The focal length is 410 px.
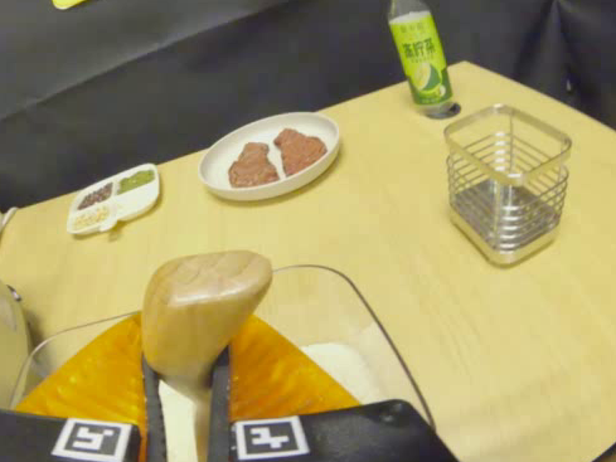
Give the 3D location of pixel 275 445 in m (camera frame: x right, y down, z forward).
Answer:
(-0.002, 0.049, 0.070)

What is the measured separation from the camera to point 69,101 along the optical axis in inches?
26.19

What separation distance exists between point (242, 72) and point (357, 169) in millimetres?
397

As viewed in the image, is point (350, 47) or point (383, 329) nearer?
point (383, 329)

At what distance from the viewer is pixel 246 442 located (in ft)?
0.230

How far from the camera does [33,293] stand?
423 millimetres

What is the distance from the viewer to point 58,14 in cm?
56.0

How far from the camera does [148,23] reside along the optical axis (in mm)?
634

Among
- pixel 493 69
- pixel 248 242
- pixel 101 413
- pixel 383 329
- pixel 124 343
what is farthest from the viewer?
pixel 493 69

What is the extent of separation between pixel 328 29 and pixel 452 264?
2.030 ft

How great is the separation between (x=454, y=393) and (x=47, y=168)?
0.858 meters

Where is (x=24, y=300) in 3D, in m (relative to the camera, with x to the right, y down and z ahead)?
(-0.342, 0.119, 0.414)

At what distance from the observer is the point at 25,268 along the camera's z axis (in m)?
0.477

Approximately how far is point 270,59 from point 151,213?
43.8 cm

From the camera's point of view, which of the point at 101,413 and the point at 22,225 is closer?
the point at 101,413

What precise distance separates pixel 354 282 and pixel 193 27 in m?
0.632

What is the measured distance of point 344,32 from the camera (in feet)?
2.403

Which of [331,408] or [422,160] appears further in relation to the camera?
[422,160]

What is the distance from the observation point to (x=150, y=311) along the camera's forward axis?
0.095 metres

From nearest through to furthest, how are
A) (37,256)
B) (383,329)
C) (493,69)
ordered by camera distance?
(383,329) → (37,256) → (493,69)

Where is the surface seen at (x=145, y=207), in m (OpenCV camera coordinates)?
(-0.232, -0.036, 0.546)

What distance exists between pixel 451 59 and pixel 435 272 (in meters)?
0.667

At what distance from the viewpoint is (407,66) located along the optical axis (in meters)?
0.507
